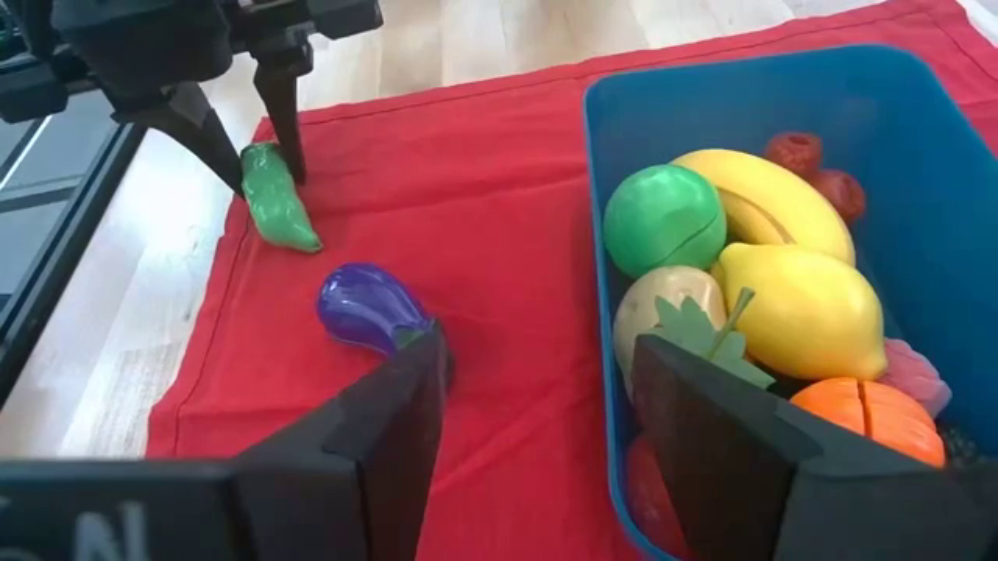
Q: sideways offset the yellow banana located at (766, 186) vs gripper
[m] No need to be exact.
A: right: 0.10m
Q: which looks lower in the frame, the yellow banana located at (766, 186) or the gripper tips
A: the gripper tips
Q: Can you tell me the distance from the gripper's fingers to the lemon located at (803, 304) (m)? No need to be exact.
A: 0.11m
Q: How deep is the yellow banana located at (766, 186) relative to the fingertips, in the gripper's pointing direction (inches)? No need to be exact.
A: 4in
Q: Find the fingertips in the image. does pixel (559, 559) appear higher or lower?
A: lower
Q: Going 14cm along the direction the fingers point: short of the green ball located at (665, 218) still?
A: no
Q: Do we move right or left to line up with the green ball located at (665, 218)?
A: right
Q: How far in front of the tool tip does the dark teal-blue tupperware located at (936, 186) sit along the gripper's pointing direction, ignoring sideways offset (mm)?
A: 80mm
